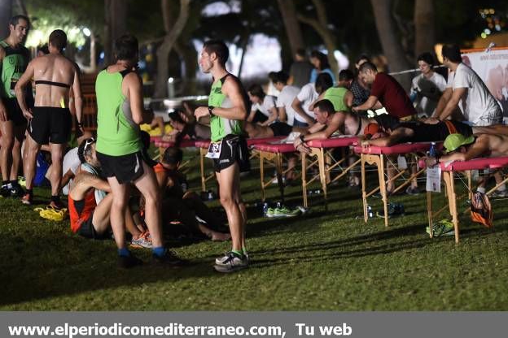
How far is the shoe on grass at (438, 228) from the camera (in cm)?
1489.2
